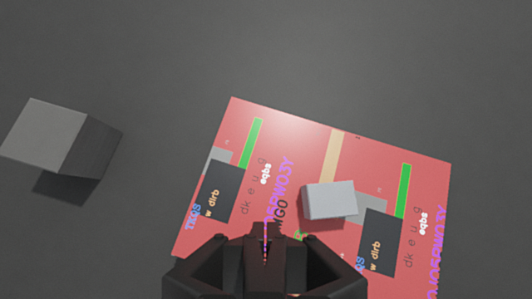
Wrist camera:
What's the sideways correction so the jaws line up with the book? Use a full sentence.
Centering the tool tip on the book calls for a sideways translation of 0.041 m right.
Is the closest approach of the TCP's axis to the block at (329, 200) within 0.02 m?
No
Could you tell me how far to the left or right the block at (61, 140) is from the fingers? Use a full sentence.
The left/right gap between the gripper fingers and the block at (61, 140) measures 0.165 m left.
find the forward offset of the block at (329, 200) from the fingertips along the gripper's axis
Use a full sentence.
Projected onto the approach axis, the distance from the fingertips to the block at (329, 200) comes to 0.043 m.
